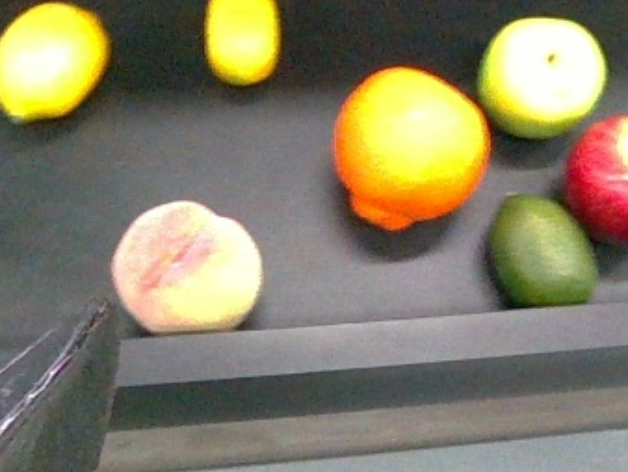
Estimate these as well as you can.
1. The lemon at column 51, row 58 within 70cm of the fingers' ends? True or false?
True
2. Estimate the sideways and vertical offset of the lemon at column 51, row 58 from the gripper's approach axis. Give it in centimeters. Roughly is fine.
left: 20, down: 11
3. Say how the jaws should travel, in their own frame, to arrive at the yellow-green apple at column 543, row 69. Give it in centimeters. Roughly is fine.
right: 11, down: 12, forward: 36
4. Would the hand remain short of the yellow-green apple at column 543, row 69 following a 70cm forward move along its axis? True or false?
False
